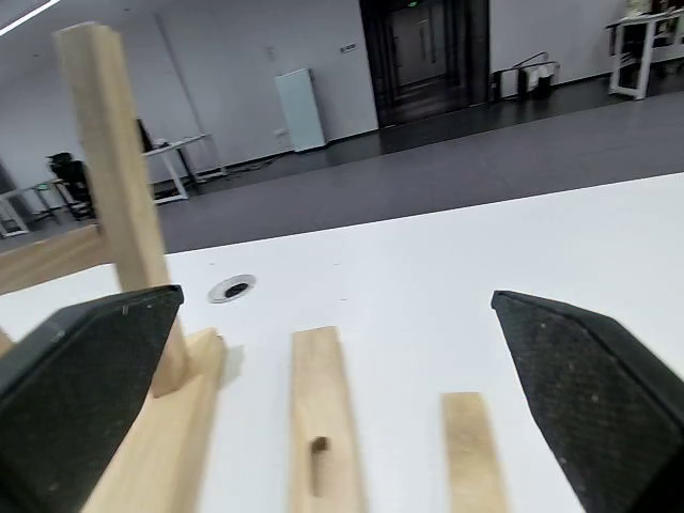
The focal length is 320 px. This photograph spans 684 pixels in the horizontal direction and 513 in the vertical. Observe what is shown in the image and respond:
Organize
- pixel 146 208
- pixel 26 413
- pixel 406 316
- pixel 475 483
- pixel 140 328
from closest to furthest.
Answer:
1. pixel 26 413
2. pixel 140 328
3. pixel 475 483
4. pixel 146 208
5. pixel 406 316

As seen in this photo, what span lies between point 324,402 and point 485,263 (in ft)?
0.655

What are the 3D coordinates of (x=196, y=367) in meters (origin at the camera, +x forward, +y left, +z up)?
(0.255, 0.114, -0.072)

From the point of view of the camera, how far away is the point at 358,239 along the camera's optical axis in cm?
40.8

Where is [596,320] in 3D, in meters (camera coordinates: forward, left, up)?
(0.064, -0.050, -0.009)

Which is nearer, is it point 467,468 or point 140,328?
point 140,328

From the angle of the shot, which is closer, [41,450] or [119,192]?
[41,450]

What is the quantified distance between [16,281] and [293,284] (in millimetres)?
216

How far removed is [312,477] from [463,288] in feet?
0.619

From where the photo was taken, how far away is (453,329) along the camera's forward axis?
0.240m

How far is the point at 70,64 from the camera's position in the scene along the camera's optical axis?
5.92 inches

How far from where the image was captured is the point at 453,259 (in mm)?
320

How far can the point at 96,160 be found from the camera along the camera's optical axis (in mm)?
166

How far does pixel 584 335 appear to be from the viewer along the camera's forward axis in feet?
0.203

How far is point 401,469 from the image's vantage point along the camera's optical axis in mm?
166

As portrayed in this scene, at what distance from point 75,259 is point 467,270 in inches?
11.69

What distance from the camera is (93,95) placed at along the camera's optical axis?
15.6 centimetres

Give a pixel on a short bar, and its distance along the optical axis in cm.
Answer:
[477,450], 15.8 cm
